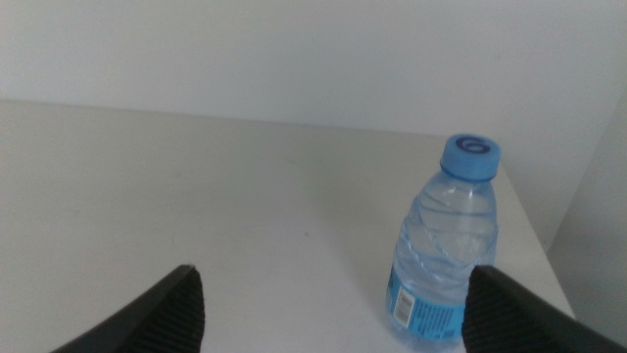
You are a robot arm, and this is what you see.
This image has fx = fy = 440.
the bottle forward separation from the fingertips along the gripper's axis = 14.4 cm.
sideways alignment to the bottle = 7.6 cm right.
